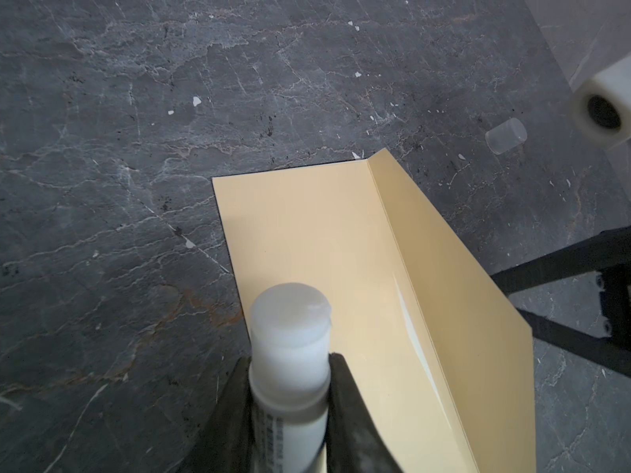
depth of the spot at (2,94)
9.9 centimeters.
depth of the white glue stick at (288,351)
6.8 centimeters.
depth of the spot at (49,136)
10.4 centimeters.
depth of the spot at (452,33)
32.2 centimeters.
